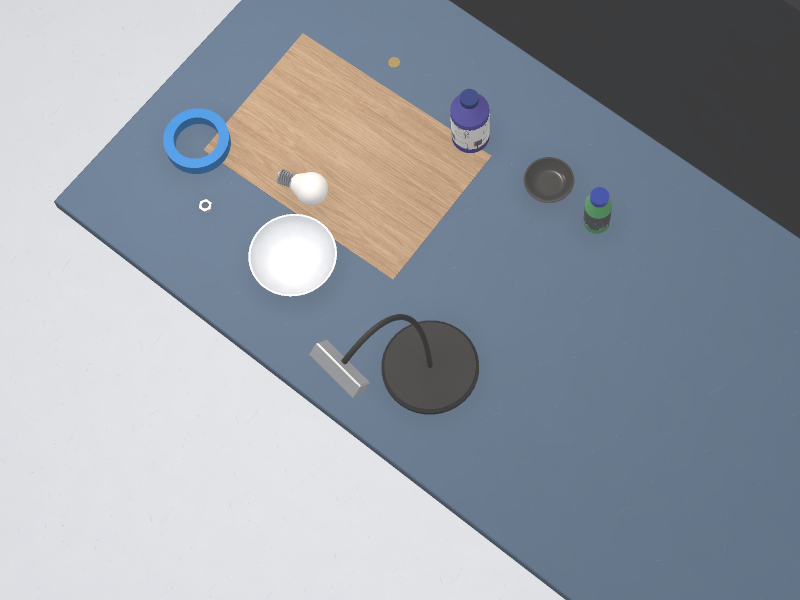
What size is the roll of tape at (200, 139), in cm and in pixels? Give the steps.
Physical size ≈ 10.8 cm
Endpoints: (166, 151), (228, 130)
Size in the image = √((228 − 166)² + (151 − 130)²) = 65 px
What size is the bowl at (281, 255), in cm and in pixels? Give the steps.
Physical size ≈ 14.2 cm
Endpoints: (248, 255), (336, 255)
Size in the image = 336 − 248 = 88 px
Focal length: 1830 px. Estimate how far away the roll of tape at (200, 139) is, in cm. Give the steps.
Distance from the camera = focal length × physical size / size in the image = 1830 × 10.8 / 65 = 304.1 cm
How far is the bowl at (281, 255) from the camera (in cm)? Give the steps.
Distance from the camera = focal length × physical size / size in the image = 1830 × 14.2 / 88 = 295.3 cm
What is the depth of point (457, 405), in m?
2.868
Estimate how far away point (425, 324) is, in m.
2.910
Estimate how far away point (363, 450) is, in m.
3.623
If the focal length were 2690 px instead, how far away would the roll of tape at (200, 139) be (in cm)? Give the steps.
Distance from the camera = focal length × physical size / size in the image = 2690 × 10.8 / 65 = 447.0 cm
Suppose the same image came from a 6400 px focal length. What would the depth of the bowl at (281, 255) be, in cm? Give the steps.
Distance from the camera = focal length × physical size / size in the image = 6400 × 14.2 / 88 = 1032.7 cm
